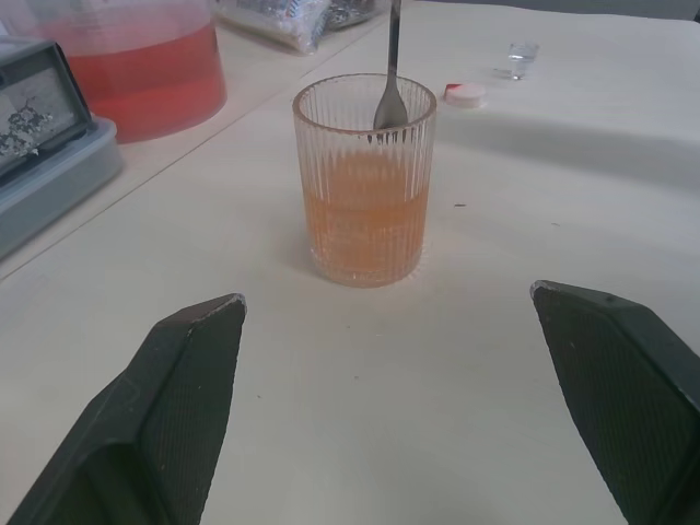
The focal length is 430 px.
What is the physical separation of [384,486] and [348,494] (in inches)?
0.53

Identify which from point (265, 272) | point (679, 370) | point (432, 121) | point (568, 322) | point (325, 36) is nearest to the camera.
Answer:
point (679, 370)

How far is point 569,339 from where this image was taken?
0.086m

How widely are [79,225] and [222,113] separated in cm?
18.2

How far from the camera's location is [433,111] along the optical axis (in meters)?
0.196

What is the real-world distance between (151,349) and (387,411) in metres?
0.130

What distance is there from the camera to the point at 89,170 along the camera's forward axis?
1.008 ft

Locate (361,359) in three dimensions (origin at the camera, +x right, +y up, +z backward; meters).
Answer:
(0.004, -0.045, -0.202)

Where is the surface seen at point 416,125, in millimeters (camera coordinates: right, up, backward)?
(27, 58, -183)

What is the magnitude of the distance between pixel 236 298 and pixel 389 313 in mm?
134

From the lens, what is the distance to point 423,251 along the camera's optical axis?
0.837 feet

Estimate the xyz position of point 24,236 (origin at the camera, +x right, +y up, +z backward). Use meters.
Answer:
(-0.210, 0.017, -0.273)

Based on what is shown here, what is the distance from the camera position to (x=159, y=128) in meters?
0.376

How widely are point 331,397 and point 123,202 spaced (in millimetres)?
226

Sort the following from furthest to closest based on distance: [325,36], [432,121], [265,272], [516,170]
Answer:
[325,36], [516,170], [265,272], [432,121]

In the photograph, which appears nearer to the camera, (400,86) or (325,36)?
(400,86)

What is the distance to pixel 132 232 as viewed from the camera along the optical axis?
0.287 m

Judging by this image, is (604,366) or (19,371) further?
(19,371)

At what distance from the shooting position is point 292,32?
504mm

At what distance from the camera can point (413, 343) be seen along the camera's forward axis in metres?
0.207

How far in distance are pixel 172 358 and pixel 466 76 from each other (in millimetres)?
462

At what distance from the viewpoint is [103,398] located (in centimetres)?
6.1

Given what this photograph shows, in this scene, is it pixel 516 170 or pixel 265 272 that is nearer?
pixel 265 272
